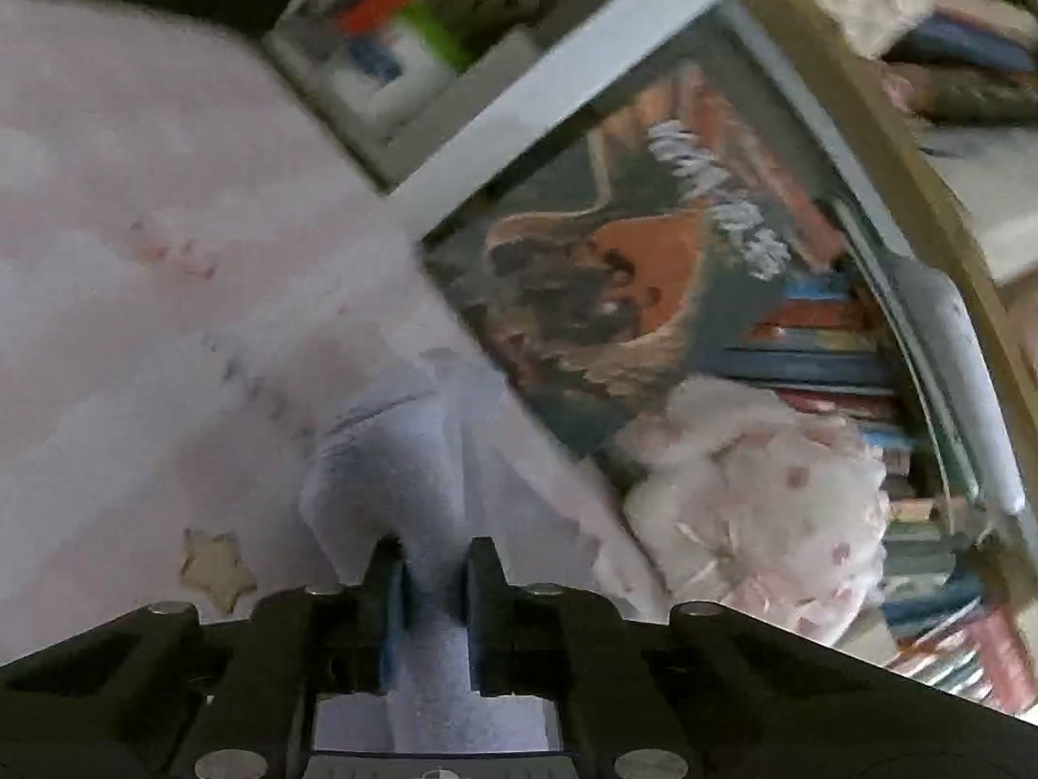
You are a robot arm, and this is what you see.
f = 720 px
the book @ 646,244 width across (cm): 16.8
